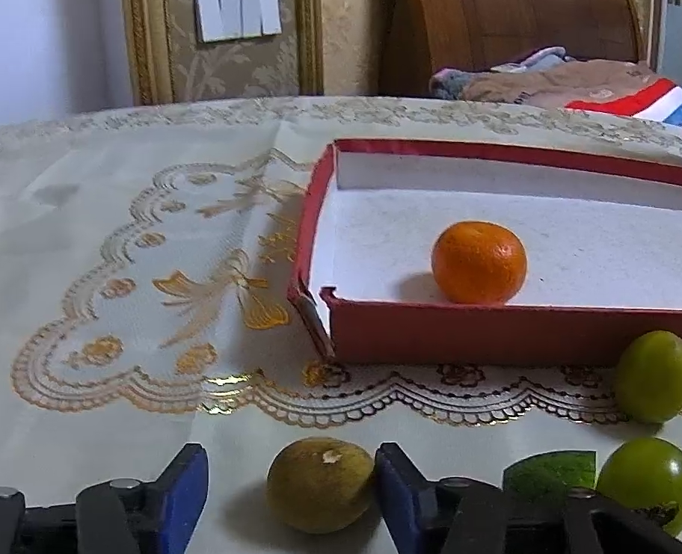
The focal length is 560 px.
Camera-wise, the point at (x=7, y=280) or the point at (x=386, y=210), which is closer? the point at (x=7, y=280)
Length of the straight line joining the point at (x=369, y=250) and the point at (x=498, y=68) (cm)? approximately 125.6 centimeters
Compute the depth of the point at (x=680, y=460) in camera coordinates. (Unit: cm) approximately 13.5 centimeters
